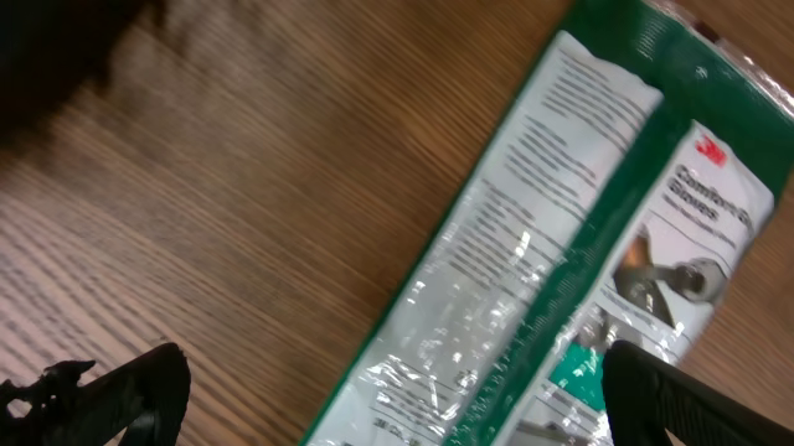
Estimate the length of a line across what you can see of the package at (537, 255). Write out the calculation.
Real size ≈ 12.0 cm
Opposite edges: (453, 203), (687, 348)
Apparent size = √((687 - 453)² + (348 - 203)²) = 275 px
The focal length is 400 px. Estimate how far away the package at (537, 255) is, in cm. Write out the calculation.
Depth = focal length · real size / apparent size = 400 · 12.0 / 275 = 17.5 cm
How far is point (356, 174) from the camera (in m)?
0.174
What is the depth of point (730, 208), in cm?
17.8
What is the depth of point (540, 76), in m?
0.172
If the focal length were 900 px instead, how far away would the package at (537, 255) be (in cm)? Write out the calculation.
Depth = focal length · real size / apparent size = 900 · 12.0 / 275 = 39.3 cm
